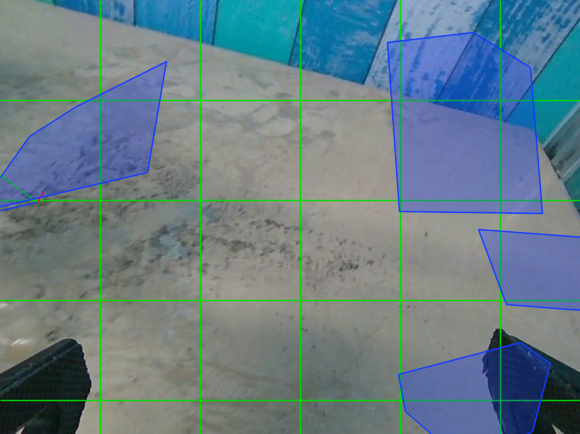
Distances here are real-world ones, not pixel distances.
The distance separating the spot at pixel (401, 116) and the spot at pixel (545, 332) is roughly 266mm.
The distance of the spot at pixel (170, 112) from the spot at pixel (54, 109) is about 97mm.
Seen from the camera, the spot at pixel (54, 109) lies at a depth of 344mm.
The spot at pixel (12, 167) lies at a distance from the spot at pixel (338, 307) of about 256mm.
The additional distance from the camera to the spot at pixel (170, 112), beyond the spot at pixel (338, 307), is 98mm.
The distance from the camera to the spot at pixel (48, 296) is 237mm.
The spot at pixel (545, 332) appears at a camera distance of 306mm.
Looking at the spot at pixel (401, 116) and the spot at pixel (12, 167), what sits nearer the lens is the spot at pixel (12, 167).
